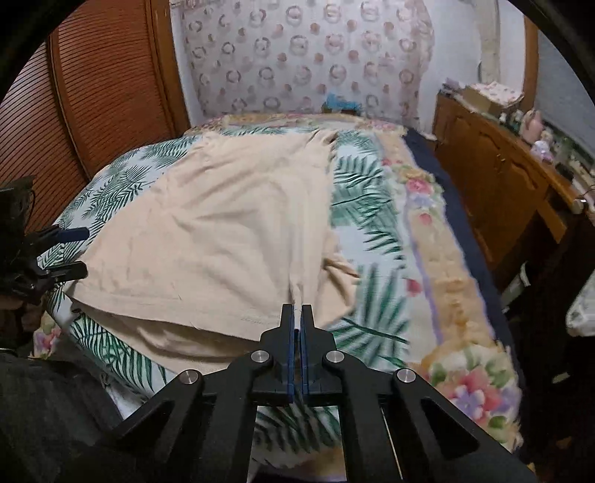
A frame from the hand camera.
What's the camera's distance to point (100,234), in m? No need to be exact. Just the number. 0.20
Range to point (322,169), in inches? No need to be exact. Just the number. 10
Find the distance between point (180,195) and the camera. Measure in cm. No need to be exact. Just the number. 24
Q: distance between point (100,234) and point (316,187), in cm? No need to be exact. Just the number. 25
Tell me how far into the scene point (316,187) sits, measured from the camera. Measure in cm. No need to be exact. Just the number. 22
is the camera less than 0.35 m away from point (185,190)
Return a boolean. True
